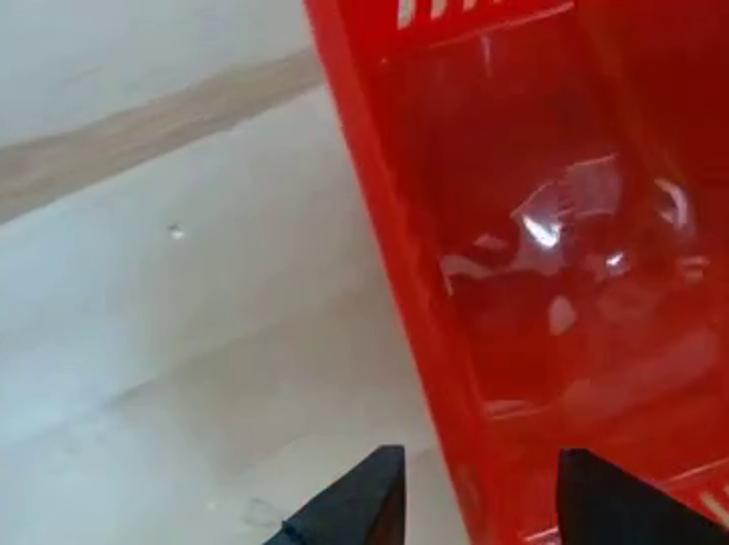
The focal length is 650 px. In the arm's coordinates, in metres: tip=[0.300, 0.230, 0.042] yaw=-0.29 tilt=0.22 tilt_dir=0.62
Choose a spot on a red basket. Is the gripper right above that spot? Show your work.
Red basket: pixel (713, 190)
Spot straight below the gripper: (444, 404)
Error right in the picture ~ 0.067 m
Error up in the picture ~ 0.053 m
Picture right, in the arm's axes = (cos(yaw), sin(yaw)) = (cos(-0.29), sin(-0.29)) = (0.958, -0.286)
Picture up, in the arm's axes = (-sin(yaw), cos(yaw)) = (0.286, 0.958)
Move = error right * picture right + error up * picture up = 0.067 * (0.958, -0.286) + 0.053 * (0.286, 0.958) = (0.079, 0.032) m
Target = tip + move = (0.300, 0.230) + (0.079, 0.032) = (0.379, 0.262) m
Distance to move = sqrt(0.079**2 + 0.032**2) = 0.085 m
Lined up (within 0.02 m)? 0.085 >= 0.02, so no
